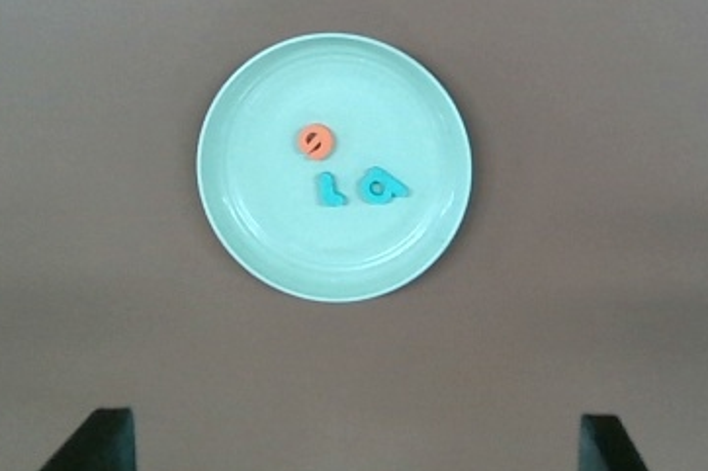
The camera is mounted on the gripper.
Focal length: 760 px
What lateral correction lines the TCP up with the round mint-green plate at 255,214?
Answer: Left 104 millimeters
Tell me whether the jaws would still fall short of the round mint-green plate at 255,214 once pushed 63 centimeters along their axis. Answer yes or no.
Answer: No
